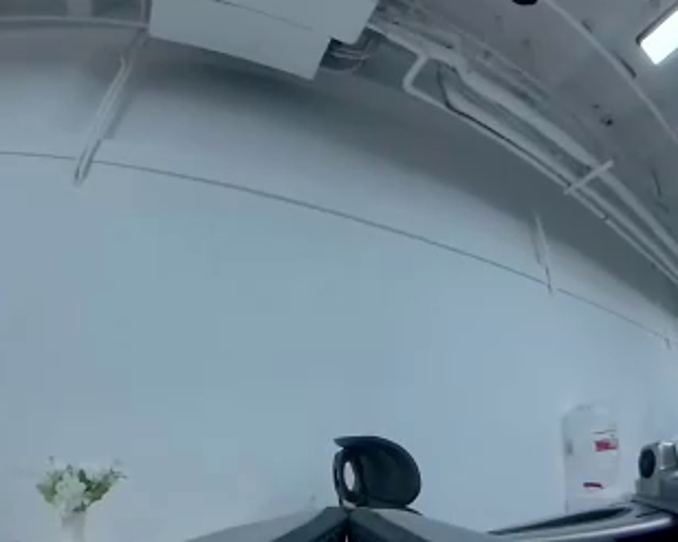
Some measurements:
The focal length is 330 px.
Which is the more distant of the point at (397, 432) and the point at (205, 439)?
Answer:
the point at (397, 432)
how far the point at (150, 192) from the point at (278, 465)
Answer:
114.9 cm
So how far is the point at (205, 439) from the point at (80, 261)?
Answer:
77.0 cm
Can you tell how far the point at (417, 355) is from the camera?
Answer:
135.1 cm
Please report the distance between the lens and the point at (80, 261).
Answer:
102.5 cm
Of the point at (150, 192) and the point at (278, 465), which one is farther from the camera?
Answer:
the point at (150, 192)
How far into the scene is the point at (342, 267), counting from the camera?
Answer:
142.2 cm
